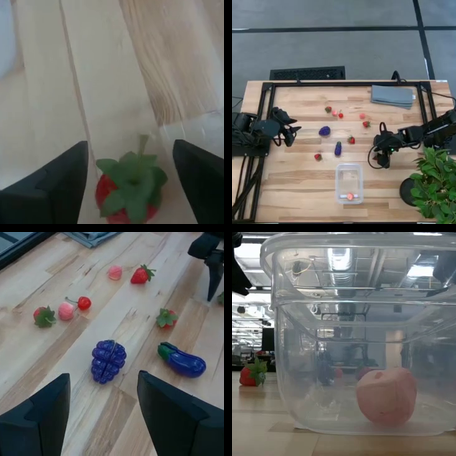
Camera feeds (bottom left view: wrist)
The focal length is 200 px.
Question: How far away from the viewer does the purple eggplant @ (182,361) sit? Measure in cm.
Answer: 30.3 cm.

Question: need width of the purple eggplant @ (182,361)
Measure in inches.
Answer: 1.3 in.

